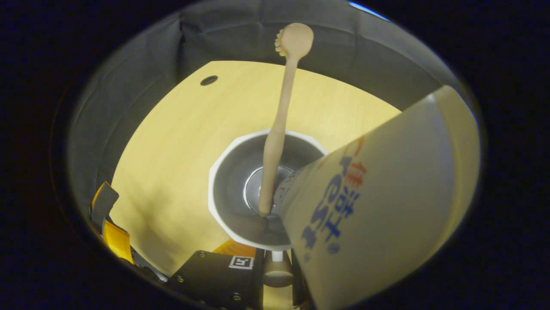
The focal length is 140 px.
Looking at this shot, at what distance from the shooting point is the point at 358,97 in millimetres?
270

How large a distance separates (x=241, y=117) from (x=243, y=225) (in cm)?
22.0

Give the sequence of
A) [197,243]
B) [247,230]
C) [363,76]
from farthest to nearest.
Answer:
1. [363,76]
2. [197,243]
3. [247,230]

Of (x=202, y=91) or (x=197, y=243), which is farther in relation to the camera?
(x=202, y=91)

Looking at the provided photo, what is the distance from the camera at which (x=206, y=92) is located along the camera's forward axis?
283 millimetres

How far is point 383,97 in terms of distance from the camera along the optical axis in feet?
0.971

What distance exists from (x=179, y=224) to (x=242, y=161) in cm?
20.7

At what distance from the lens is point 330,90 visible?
277 mm

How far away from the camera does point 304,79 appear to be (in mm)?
292

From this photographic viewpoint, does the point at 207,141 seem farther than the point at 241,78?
No

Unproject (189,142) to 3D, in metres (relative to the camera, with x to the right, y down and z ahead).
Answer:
(-0.170, -0.035, 0.231)

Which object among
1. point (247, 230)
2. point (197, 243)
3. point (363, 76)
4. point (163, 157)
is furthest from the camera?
point (363, 76)

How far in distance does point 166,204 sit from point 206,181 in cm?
10.9

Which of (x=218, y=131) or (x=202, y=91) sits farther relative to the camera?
(x=202, y=91)

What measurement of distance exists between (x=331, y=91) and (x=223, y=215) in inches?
13.42

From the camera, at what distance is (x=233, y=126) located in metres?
0.240

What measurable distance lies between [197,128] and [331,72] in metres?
0.417

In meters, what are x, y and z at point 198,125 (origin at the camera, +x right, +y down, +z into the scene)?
(-0.160, -0.077, 0.245)

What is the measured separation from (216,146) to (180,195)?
123 millimetres

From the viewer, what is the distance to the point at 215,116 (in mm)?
251

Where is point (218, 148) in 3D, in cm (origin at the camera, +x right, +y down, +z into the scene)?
(-10.0, -2.0, 22.5)

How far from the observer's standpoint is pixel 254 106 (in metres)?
0.257

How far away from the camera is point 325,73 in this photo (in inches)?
13.45
